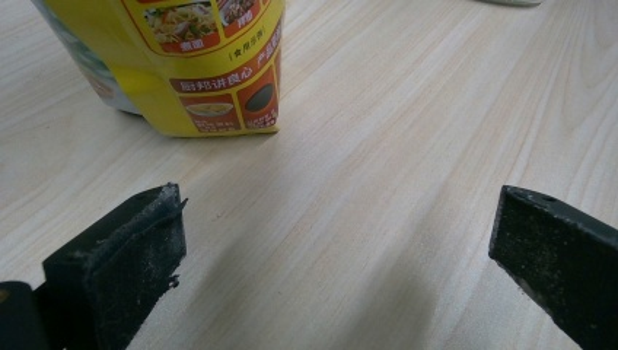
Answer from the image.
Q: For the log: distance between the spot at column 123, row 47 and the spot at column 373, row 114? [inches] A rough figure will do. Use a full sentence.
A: The spot at column 373, row 114 lies at a distance from the spot at column 123, row 47 of about 4 in.
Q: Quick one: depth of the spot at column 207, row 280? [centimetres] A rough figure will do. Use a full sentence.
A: The spot at column 207, row 280 appears at a camera distance of 11 cm.
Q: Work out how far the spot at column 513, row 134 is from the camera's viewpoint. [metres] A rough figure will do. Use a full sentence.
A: From the lens, the spot at column 513, row 134 is about 0.15 m away.
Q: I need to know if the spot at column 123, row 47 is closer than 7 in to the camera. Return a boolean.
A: True
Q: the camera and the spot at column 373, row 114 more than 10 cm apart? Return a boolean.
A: True
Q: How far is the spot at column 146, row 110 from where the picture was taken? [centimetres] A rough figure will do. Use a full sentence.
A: From the viewpoint of this photo, the spot at column 146, row 110 is 10 cm away.
